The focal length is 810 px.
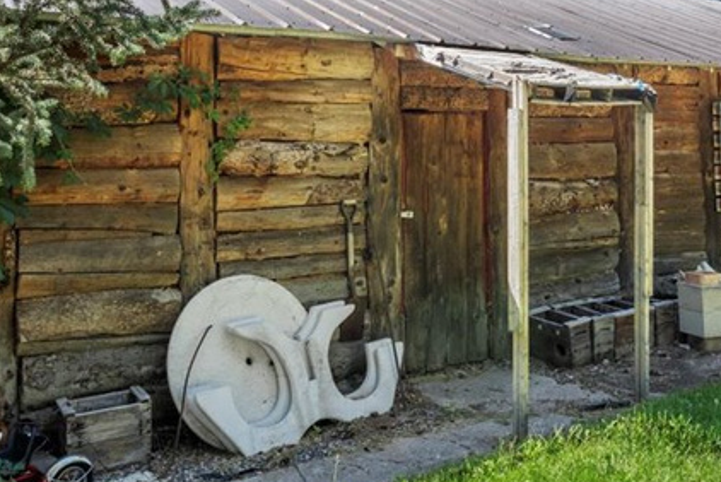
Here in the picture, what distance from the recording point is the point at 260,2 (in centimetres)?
586

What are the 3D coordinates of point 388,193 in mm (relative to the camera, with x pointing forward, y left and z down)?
(6258, -212, -390)

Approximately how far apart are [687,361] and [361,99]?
3807mm

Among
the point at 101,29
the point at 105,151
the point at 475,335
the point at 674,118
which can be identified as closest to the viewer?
the point at 101,29

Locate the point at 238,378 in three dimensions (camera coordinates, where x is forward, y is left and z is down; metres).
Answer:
(5.45, 0.81, 0.87)

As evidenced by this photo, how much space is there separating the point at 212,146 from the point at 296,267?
109 centimetres

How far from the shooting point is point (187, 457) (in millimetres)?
5142

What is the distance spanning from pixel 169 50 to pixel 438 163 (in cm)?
257

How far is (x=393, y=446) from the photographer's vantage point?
5298mm

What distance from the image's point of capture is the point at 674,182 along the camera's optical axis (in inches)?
347

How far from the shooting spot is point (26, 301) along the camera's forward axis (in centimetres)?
482

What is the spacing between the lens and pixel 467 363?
7.13 meters

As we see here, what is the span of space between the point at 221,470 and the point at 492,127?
12.1 ft

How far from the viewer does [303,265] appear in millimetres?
5881

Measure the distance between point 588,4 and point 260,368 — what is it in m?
7.28

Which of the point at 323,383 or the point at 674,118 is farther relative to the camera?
the point at 674,118

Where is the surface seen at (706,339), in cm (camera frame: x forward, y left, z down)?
(764, -316, 85)

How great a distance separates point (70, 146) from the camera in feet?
15.8

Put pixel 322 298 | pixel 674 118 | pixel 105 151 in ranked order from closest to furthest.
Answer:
1. pixel 105 151
2. pixel 322 298
3. pixel 674 118

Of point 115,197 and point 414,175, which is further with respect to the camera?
point 414,175

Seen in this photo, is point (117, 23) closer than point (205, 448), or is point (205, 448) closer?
point (117, 23)

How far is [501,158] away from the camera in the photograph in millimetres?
7112

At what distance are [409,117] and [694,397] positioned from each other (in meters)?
2.93
